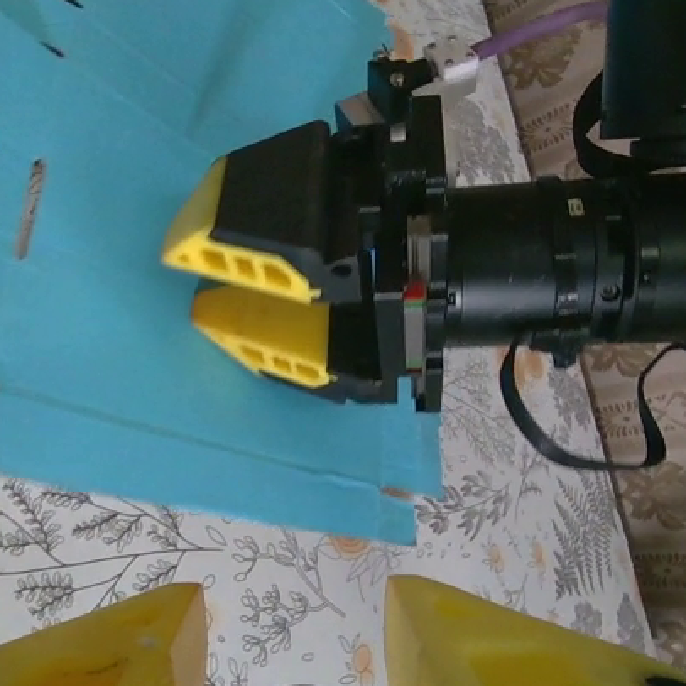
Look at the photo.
**Question:** Which way, and how far, should the hand shift sideways to be centered on the blue sheet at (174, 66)? A rough figure will do.
**Answer:** It comes to 52 millimeters left.

**Question:** Please estimate how far the blue sheet lies ahead of the gripper tips along its pointing axis. A rough figure will do.
**Answer:** 256 millimeters or so.

